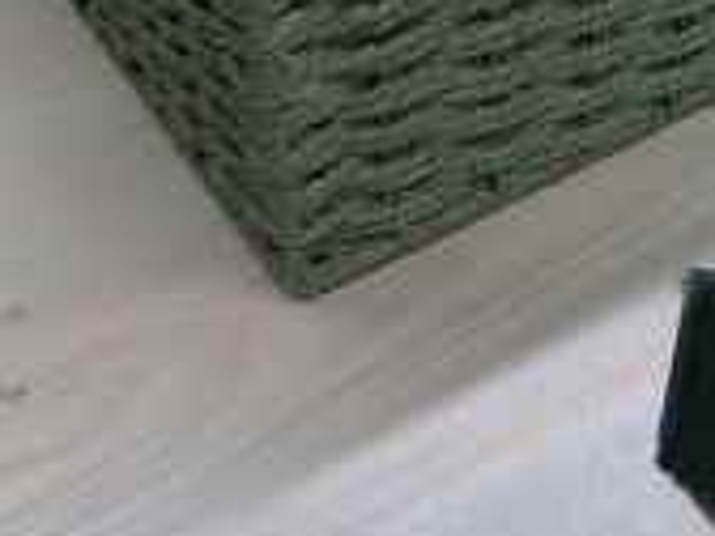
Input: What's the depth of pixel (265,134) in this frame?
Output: 201 millimeters
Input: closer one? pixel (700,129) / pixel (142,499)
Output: pixel (142,499)
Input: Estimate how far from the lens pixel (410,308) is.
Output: 230 millimeters
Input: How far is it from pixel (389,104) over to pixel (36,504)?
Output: 119 millimeters
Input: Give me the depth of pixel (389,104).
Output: 210 millimeters
